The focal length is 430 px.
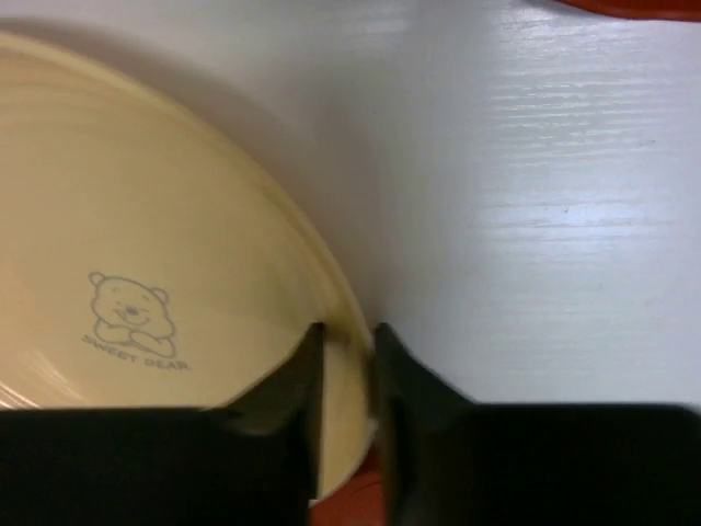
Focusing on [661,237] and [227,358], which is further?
[227,358]

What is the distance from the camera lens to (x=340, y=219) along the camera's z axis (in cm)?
12.8

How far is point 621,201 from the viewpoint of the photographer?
0.372 ft

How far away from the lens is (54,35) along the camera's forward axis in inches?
4.37

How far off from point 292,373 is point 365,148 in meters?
0.061

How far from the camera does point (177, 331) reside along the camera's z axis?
0.156 metres

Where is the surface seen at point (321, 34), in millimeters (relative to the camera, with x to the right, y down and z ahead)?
(-9, -56, 102)

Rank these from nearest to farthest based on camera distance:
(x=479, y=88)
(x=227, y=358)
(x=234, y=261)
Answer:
(x=479, y=88), (x=234, y=261), (x=227, y=358)

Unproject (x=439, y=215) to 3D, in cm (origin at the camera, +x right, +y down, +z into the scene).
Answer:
(2.3, -1.5, 12.3)

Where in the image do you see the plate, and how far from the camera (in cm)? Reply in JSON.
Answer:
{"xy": [142, 219], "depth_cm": 13.1}

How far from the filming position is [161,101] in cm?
11.3

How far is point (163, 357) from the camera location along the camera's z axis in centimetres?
16.5

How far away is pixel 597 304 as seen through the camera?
131 mm

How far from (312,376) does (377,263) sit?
0.049m

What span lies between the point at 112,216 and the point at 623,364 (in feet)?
0.561

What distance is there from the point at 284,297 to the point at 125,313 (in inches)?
2.47

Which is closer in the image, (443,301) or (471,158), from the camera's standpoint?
(471,158)

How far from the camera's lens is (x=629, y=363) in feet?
0.464
